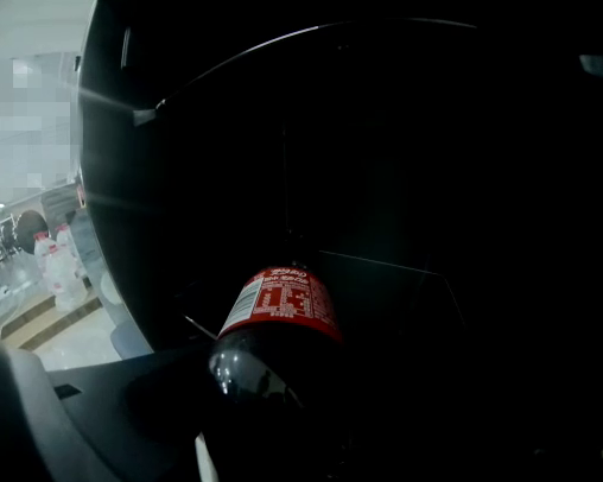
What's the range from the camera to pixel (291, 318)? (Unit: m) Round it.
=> 0.09 metres
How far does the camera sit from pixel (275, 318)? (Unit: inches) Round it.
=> 4 inches
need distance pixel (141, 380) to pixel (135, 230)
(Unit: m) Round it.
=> 0.14 metres
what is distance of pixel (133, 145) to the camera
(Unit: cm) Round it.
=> 11 centimetres
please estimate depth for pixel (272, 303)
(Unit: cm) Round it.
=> 10 centimetres
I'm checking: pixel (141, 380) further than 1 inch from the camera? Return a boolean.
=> true
